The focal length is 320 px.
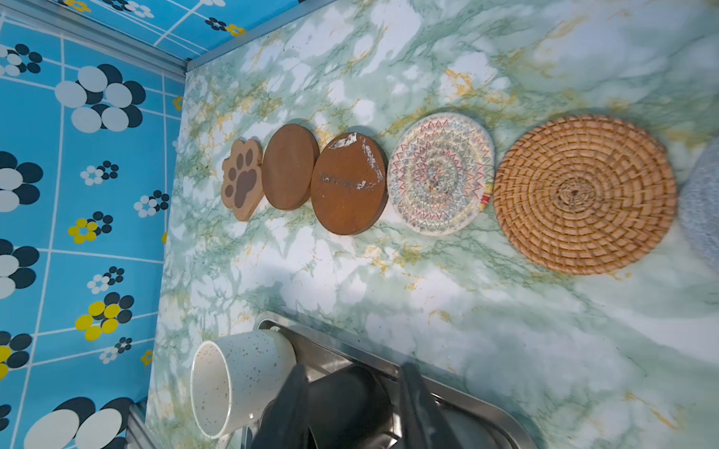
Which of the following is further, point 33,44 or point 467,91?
point 33,44

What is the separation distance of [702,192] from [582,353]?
0.392 ft

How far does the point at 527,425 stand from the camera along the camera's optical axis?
250 millimetres

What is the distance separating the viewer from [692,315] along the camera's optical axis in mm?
197

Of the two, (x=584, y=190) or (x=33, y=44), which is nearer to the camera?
(x=584, y=190)

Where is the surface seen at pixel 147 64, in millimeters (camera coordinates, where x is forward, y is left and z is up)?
(667, 473, 337)

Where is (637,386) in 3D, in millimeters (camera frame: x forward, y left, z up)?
(212, -175, -95)

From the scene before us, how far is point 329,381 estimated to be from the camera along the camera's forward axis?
307 mm

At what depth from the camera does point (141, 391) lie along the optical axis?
2.443 feet

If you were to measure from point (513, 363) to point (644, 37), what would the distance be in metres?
0.24

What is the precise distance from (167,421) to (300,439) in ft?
2.32

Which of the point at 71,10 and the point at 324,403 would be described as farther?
the point at 71,10

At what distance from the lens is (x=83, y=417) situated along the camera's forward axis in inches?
26.20

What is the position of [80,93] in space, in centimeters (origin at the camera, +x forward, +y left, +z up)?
(59.3, 55.3, 24.5)

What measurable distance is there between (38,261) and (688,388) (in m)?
0.88

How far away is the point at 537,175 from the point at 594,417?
159 mm

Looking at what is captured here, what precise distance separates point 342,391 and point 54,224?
65.2cm

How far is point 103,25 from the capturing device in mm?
583

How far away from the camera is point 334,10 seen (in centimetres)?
39.2

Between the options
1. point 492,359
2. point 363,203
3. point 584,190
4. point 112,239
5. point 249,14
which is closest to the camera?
point 584,190

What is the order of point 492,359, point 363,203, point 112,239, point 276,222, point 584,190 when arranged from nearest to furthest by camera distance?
point 584,190 < point 492,359 < point 363,203 < point 276,222 < point 112,239

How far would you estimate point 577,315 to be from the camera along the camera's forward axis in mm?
232

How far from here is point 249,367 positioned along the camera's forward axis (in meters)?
0.34
